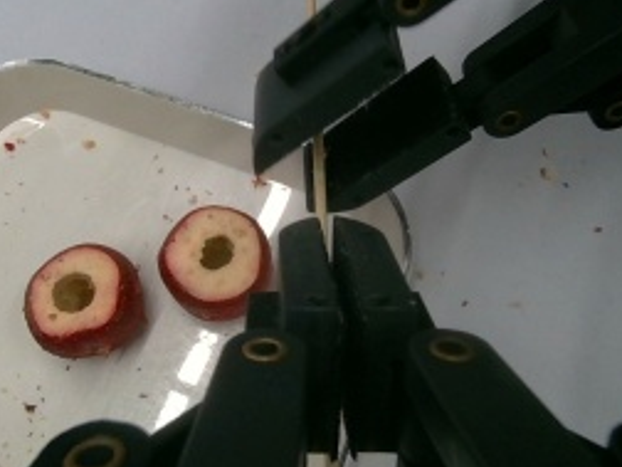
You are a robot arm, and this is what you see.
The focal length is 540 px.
Q1. The point at (28,418) is it farther from camera than the point at (122,189)?
A1. No

Q2. So how far away from us is the point at (280,102) in this picture in metres?
A2. 0.114

Q3. Find the distance between the wooden skewer at (317,176) and the camera. (in metres)
A3. 0.126

Q4. Give me the depth of the point at (117,221). (in metres)
A4. 0.162

Q5. For this image, determine the depth of the point at (559,322). (in metres)
A5. 0.160

